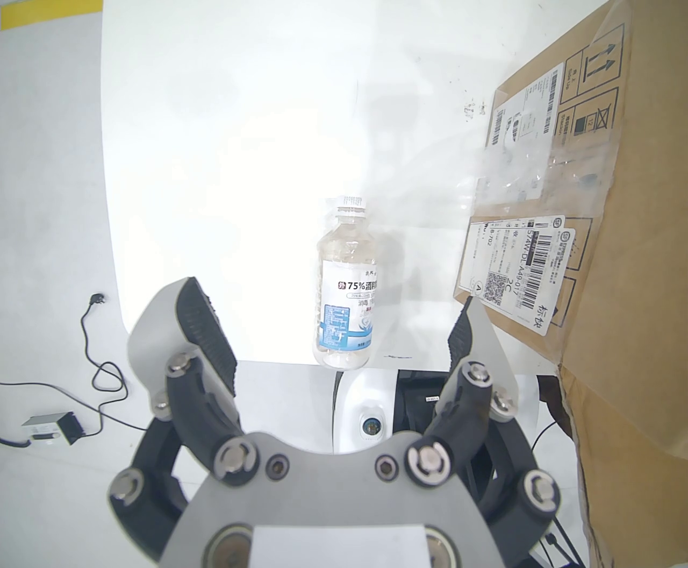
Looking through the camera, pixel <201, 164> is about 27.8 cm away.
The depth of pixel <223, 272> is 30.9 cm.
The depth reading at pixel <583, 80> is 13.9 cm.
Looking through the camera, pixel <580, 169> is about 14.4 cm away.
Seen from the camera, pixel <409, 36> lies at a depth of 24.8 cm.
